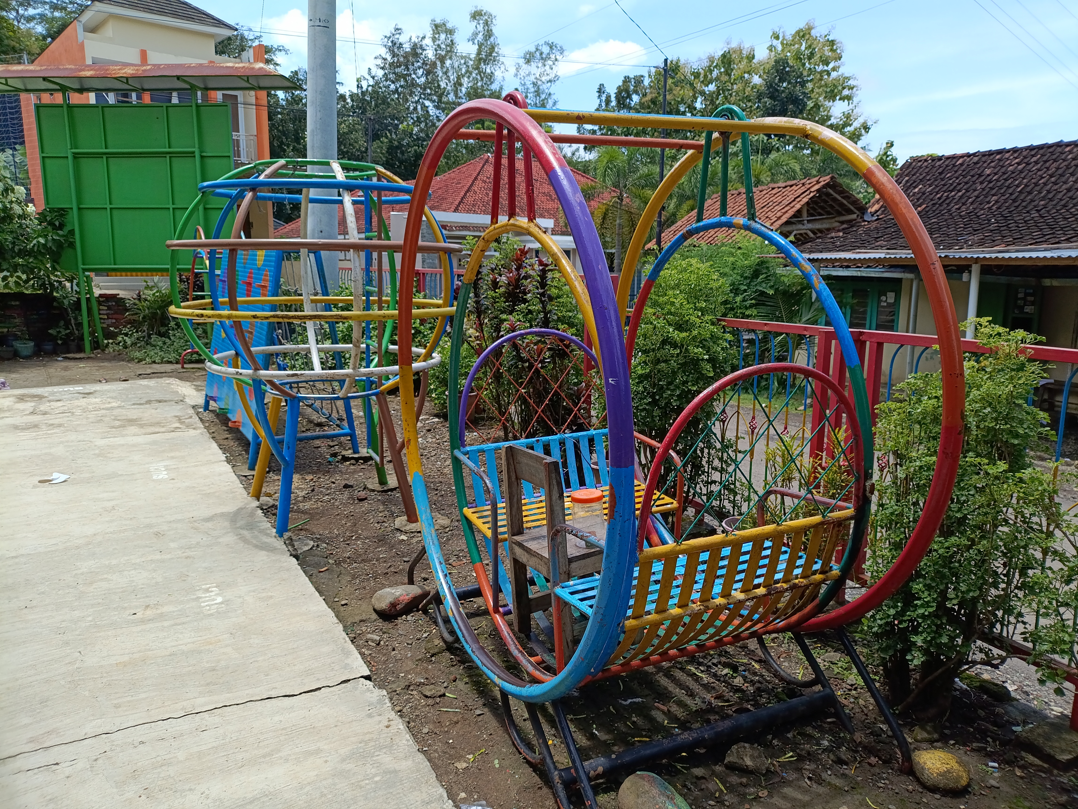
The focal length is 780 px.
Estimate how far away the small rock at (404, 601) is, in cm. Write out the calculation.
Endpoints: (371, 603), (430, 592)
Physical span ≈ 24.9 cm
Span in pixels = √((430 - 371)² + (603 - 592)²) = 60 px
Depth = focal length · physical span / span in pixels = 780 · 24.9 / 60 = 323.7 cm
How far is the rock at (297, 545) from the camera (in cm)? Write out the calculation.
Endpoints: (288, 550), (310, 539)
Physical span ≈ 12.5 cm
Span in pixels = √((310 - 288)² + (550 - 539)²) = 25 px
Depth = focal length · physical span / span in pixels = 780 · 12.5 / 25 = 390.0 cm
